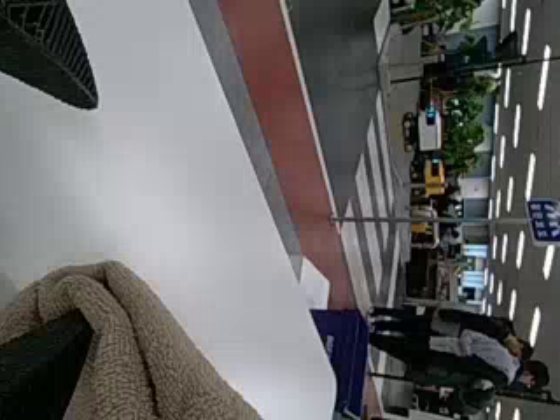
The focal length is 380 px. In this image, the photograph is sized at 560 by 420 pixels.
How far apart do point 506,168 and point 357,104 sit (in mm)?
5803

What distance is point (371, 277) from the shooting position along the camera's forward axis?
17.002 feet

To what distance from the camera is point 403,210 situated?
7347 mm

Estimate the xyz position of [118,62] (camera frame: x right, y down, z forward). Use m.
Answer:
(-0.113, -0.103, 0.255)

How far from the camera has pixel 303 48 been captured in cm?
295.2

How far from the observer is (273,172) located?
8.353ft

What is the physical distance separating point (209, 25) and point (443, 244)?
805.4cm

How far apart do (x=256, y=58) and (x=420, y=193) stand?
6.487 meters

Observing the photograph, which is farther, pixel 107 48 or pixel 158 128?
pixel 158 128

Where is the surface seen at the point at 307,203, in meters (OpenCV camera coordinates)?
(0.213, -0.049, 3.109)

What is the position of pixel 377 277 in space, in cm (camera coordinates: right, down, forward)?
(134.1, 94.1, 540.6)

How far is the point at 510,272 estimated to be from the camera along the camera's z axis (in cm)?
780.8

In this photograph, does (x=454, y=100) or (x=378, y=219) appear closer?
(x=378, y=219)

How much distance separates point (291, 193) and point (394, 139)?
444.1 centimetres

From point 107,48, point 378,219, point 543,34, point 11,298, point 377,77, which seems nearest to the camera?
point 11,298

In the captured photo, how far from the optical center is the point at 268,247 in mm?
468

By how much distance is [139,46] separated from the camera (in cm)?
27.3

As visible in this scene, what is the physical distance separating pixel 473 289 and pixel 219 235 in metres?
9.068

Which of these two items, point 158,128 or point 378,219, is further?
point 378,219

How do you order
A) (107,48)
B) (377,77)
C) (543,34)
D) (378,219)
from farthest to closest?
(543,34), (377,77), (378,219), (107,48)

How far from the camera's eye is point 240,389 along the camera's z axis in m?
0.408

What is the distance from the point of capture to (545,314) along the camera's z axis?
21.112 ft

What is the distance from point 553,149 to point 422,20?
3258mm
